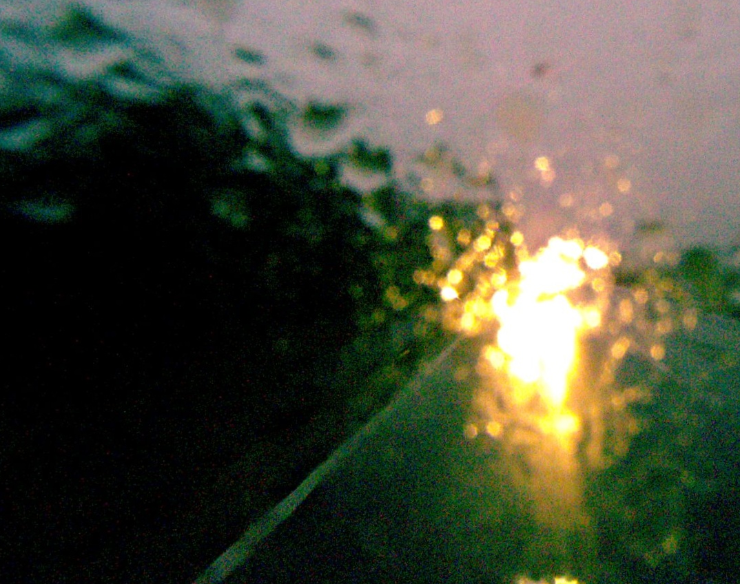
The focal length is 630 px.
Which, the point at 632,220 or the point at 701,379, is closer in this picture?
the point at 632,220

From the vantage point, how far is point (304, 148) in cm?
1970

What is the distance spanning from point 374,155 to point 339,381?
2481cm

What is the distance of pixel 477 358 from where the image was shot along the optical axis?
11206mm

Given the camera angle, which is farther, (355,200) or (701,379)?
(355,200)

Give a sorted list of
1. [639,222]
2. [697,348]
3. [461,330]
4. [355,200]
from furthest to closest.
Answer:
[355,200] > [461,330] > [697,348] > [639,222]

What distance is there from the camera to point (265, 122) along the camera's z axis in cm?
2007

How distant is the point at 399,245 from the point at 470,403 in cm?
2588

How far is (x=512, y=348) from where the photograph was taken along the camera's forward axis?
12.1 m

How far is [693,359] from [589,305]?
1308 centimetres

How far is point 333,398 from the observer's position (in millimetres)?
9402

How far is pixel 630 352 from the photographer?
1072cm

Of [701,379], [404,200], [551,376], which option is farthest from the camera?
[404,200]

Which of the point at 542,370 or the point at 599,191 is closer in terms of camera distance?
the point at 599,191

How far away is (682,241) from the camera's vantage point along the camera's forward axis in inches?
92.2

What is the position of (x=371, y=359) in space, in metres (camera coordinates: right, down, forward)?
(0.11, 1.37, 13.21)

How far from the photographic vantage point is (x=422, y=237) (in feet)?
132

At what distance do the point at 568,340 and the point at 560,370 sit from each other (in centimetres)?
388

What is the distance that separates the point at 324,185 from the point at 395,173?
40.2ft

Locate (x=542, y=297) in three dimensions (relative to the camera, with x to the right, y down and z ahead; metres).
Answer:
(7.57, 0.29, 26.96)

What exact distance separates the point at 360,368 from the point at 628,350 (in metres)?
4.93

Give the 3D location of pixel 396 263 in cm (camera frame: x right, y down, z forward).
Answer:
(150, -150, 3402)

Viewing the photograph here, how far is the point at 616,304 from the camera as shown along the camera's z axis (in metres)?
22.6
